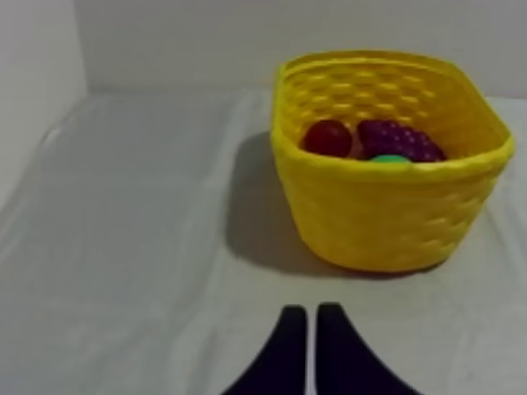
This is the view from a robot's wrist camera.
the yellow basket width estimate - 16.9 cm
